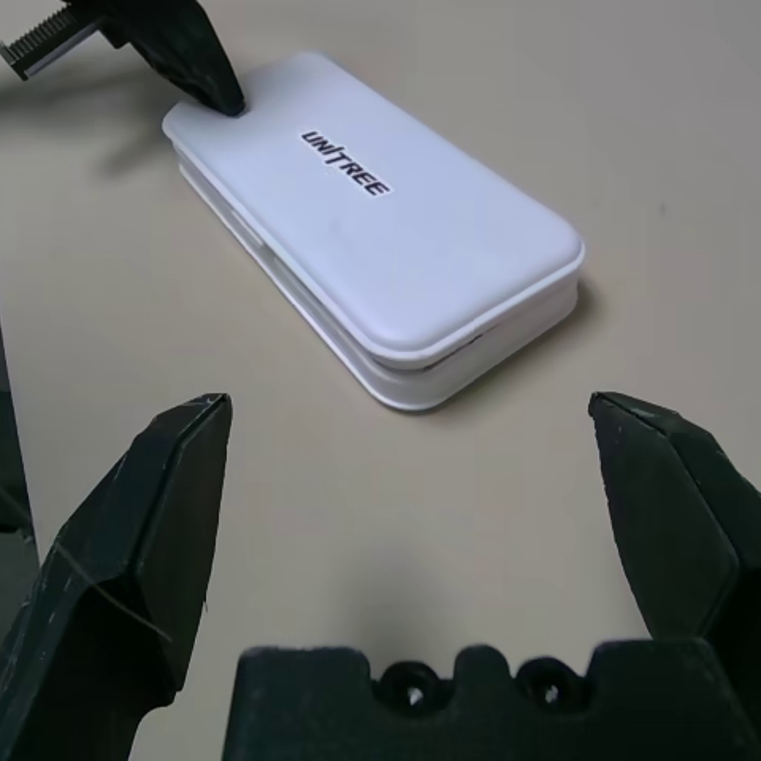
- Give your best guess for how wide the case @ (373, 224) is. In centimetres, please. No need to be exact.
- Looks like 9 cm.
